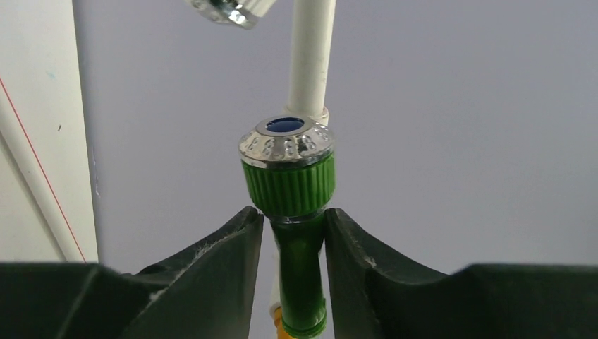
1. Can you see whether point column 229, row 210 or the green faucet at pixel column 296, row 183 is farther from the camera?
Point column 229, row 210
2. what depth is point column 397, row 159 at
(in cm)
63.0 cm
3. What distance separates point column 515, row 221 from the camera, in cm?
66.7 cm
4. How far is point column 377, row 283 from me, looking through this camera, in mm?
57 mm
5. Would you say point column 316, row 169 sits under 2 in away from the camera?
No
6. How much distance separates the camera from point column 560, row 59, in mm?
587 mm
